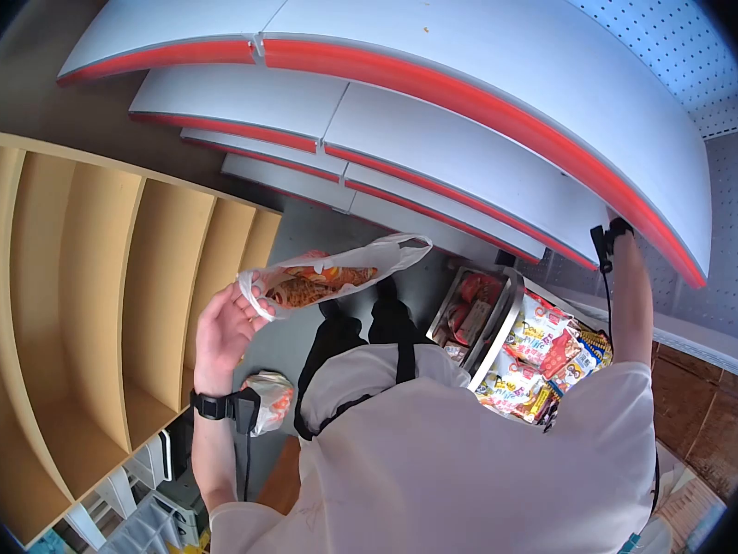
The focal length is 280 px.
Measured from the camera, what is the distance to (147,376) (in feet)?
2.529

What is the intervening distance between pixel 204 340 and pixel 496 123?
41.3 cm

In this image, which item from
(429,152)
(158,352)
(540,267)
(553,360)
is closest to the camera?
(429,152)

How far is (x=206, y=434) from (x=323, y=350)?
0.443 meters

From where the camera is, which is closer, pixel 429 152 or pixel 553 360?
pixel 429 152

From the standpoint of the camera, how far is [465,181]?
53.0 cm

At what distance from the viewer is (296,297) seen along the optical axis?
2.824ft

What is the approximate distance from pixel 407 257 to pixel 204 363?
57.4 cm

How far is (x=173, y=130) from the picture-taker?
0.857 metres

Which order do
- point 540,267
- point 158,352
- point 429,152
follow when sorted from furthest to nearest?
1. point 540,267
2. point 158,352
3. point 429,152

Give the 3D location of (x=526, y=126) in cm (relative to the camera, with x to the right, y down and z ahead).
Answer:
(14.6, -13.7, 20.3)

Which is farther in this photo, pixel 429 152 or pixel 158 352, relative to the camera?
pixel 158 352

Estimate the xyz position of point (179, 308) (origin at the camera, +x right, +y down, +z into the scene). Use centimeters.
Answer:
(-61.8, 10.4, 77.3)

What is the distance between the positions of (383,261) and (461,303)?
47.6 cm

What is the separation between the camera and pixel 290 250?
4.855 ft

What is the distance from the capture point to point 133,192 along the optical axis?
16.62 inches

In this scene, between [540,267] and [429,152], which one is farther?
[540,267]

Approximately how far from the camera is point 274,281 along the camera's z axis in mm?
863

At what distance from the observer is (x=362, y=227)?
1433 mm

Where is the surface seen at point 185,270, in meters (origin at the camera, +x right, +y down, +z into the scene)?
(-0.575, -0.020, 0.757)

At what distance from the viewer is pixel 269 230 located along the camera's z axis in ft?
4.465

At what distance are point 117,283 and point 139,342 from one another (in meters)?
0.444

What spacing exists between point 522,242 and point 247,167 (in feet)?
4.095
